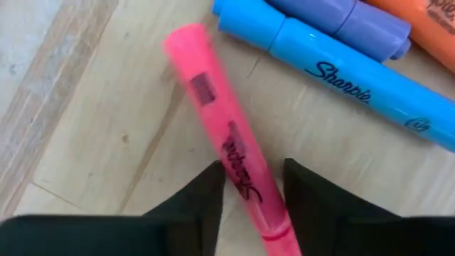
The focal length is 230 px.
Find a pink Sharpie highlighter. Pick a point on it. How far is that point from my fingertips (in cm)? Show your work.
Where the fingertips would meet: at (250, 168), depth ≈ 10.9 cm
Pink Sharpie highlighter: at (195, 60), depth ≈ 8.9 cm
Ahead = object depth − fingertip depth = 8.9 − 10.9 = -2.0 cm
Right of the fingertips ≈ -2.3 cm
Down from the fingertips ≈ -4.5 cm
Distance = √(ahead² + right² + down²) = √((-2.0)² + (-2.3)² + (-4.5)²) = 5.4 cm
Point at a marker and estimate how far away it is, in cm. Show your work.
Position in the image: (417, 109)
Edge pixels: (329, 86), (349, 48)
Apparent span = √((349 − 329)² + (86 − 48)²) = 43 px
True span ≈ 1.6 cm
Depth = focal length × true span ÷ apparent span = 230 × 1.6 ÷ 43 = 8.6 cm
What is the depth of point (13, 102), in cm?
11.0
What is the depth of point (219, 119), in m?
0.092
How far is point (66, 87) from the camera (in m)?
0.108
